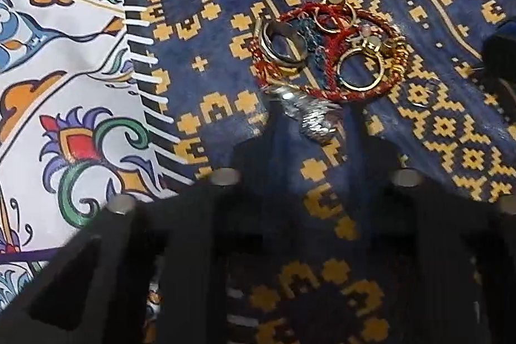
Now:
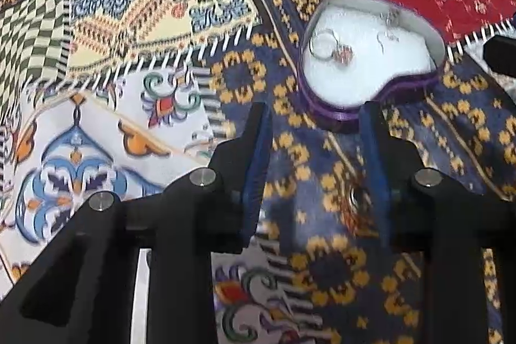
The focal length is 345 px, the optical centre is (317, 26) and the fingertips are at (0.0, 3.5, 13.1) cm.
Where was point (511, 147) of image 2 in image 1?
[491, 3]
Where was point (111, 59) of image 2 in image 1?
out of view
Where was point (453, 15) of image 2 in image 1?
out of view
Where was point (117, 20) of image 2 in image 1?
out of view
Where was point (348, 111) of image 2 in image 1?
out of view
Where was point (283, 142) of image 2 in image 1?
out of view
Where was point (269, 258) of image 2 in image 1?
[149, 112]
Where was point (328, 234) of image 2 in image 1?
[233, 90]
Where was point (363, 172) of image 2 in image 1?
[289, 14]
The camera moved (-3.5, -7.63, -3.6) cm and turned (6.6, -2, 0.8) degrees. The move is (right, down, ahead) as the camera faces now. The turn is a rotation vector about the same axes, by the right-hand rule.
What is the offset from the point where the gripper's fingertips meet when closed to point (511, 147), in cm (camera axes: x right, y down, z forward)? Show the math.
Match in image 1: (491, 3)
Lens distortion: too large to triangulate
Estimated depth ≈ 19.5 cm
Right of the camera ≈ 13.0 cm
Down from the camera ≈ 8.2 cm
From the fingertips = (right, down, depth) - fingertips = (13.0, 8.2, 19.5) - (0.0, 3.5, 13.1) = (13.0, 4.7, 6.4) cm
Would the fingertips close on that exact spot? no
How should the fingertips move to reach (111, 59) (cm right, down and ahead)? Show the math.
Match in image 1: out of view, so can't triangulate
Estimated depth ≈ 23.5 cm
Right of the camera ≈ -16.2 cm
Down from the camera ≈ 2.6 cm
From the fingertips = (right, down, depth) - fingertips = (-16.2, 2.6, 23.5) - (0.0, 3.5, 13.1) = (-16.2, -0.9, 10.4) cm
Would the fingertips close on that exact spot? no
